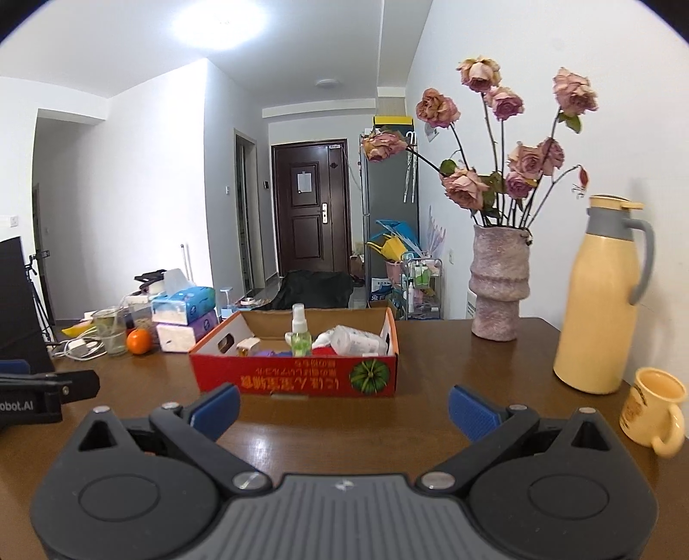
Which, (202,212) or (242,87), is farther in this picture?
(242,87)

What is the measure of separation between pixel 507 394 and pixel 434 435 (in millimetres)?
158

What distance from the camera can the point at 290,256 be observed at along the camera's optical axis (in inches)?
198.84

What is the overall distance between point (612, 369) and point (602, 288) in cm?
13.7

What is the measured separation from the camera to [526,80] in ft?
2.348

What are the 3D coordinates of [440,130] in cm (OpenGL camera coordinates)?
(65.9, 126.0, -191.9)

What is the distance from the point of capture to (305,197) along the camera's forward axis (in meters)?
4.762

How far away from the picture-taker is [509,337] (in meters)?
0.632

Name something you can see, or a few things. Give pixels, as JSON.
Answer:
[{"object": "mug", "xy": [654, 411]}]

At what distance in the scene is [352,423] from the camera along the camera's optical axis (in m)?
0.414

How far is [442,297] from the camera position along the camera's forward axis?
7.312ft

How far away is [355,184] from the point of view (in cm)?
464.7

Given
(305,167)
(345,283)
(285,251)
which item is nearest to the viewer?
(345,283)

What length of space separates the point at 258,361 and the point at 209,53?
3.285 m

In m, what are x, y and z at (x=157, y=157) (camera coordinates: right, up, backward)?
(-1.861, 1.516, -2.510)

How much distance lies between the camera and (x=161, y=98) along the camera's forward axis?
2308mm

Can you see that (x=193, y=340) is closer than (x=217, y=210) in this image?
Yes

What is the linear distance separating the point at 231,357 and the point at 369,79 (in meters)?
4.059
